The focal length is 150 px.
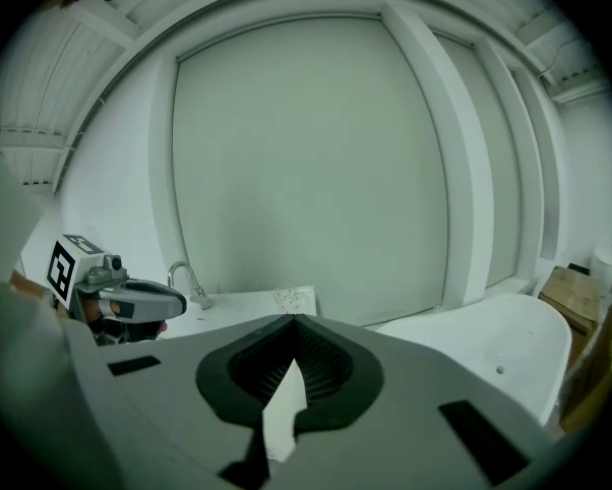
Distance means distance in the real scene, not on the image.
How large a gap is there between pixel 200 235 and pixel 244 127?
2.098 feet

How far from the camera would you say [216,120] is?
0.630m

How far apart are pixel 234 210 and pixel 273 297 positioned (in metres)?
0.475

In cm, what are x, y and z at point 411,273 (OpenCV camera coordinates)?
(59.8, 16.7, 77.8)

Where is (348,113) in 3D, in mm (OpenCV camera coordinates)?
(219, -658, 613)

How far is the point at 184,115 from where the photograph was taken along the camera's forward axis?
0.615 meters

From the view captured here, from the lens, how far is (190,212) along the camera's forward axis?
0.744 metres

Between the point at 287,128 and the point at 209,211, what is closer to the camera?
the point at 287,128

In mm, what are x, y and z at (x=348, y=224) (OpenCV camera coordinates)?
(206, -101, 733)

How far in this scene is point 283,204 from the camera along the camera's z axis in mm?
722

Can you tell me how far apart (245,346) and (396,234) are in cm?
84.4

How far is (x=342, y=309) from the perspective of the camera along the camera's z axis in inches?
32.77

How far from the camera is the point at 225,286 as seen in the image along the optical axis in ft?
2.713

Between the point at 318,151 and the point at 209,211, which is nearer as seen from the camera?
the point at 318,151

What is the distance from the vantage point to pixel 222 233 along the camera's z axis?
2.496 feet

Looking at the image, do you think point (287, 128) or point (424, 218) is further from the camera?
point (424, 218)

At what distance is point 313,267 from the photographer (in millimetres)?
784

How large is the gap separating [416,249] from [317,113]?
88.0cm

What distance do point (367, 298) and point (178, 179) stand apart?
1307mm

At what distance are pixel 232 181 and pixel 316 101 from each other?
1.983ft

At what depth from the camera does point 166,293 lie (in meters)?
0.138
